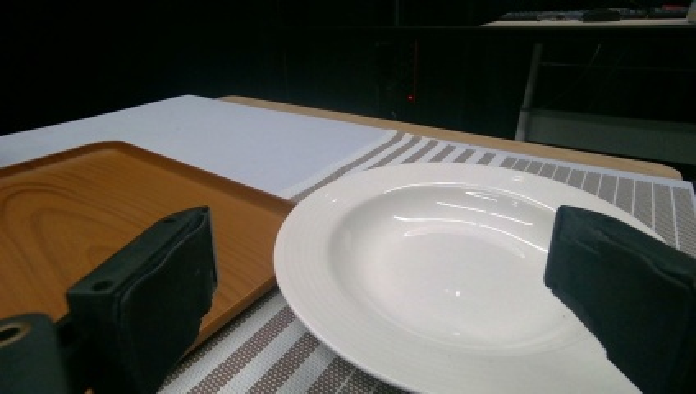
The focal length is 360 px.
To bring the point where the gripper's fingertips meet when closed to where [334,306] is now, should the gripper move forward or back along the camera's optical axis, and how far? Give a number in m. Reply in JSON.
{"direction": "forward", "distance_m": 0.057}

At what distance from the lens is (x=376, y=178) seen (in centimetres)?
28.2

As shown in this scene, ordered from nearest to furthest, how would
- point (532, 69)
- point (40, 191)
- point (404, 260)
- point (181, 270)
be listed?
point (181, 270), point (404, 260), point (40, 191), point (532, 69)

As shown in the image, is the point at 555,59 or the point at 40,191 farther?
the point at 555,59

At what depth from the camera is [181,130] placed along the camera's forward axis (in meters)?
0.53

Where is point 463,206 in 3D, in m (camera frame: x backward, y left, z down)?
(-0.267, -0.087, 0.007)

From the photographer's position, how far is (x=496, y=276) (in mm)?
214

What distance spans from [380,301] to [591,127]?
1.54 metres

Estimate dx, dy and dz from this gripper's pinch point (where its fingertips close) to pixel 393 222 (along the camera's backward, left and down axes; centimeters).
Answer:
(-15.1, -2.5, 1.2)

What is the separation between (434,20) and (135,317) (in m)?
1.77

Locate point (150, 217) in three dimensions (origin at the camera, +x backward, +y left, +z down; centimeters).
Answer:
(-30.2, 16.8, 1.8)

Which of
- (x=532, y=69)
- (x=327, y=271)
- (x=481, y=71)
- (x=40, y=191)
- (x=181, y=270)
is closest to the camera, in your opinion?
(x=181, y=270)

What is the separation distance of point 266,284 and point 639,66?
63.09 inches

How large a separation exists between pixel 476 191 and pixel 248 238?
0.577 ft

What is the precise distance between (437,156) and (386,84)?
1.57 meters

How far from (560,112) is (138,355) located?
5.651 ft

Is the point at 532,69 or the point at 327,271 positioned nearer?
the point at 327,271

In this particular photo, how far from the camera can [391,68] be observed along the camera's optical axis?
1.84m

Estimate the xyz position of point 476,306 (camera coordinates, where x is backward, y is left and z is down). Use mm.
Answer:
(-196, -71, 60)

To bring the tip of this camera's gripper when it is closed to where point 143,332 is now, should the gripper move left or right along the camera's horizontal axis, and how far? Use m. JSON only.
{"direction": "left", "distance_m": 0.044}

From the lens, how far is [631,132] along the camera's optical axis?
1.28 m

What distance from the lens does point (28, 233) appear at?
28.2 centimetres

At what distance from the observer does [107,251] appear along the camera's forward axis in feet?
0.85

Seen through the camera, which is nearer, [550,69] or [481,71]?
[550,69]

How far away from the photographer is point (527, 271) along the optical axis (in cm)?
21.3

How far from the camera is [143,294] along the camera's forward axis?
0.06 m

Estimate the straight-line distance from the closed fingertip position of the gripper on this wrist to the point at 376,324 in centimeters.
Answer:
7.2
